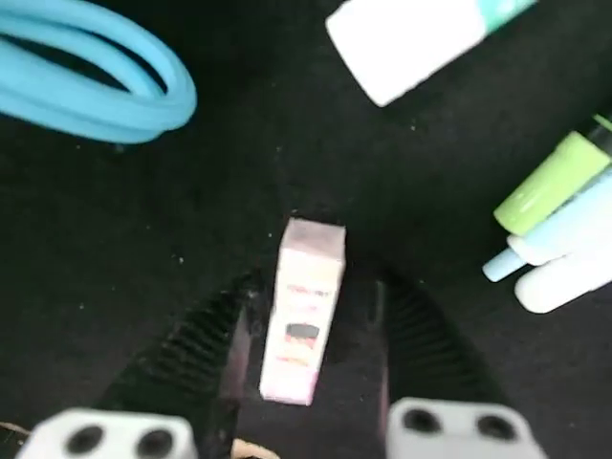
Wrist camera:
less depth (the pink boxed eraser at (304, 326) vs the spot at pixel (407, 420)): spot at pixel (407, 420)
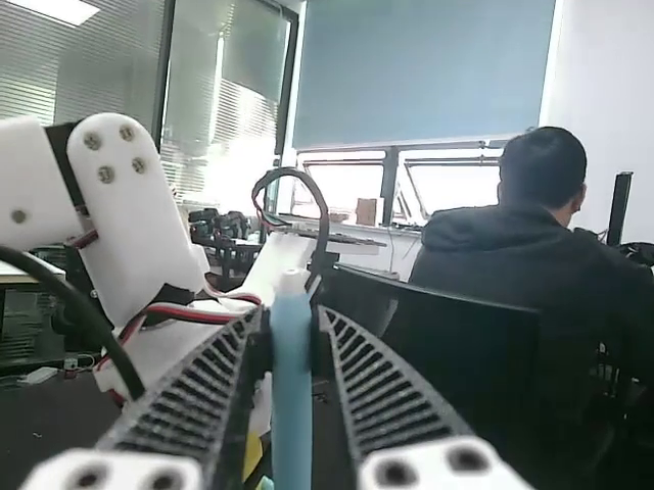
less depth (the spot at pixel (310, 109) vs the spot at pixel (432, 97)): spot at pixel (432, 97)
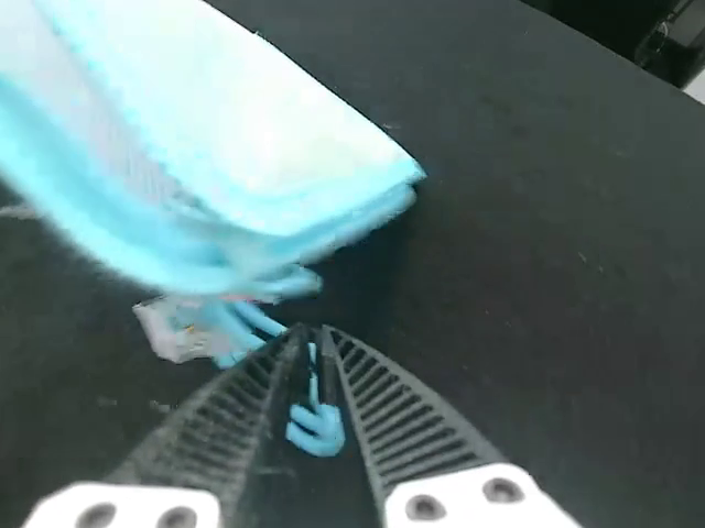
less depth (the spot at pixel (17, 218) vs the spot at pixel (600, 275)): spot at pixel (17, 218)
